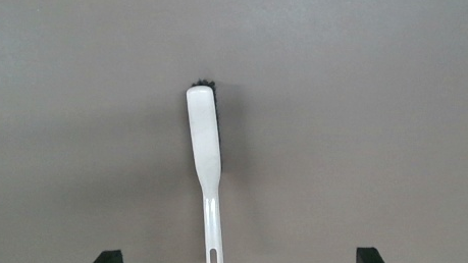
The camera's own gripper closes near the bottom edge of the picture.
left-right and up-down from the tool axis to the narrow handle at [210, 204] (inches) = left: 2.8, down: 5.1
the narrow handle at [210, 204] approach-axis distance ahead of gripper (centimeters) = 42.3
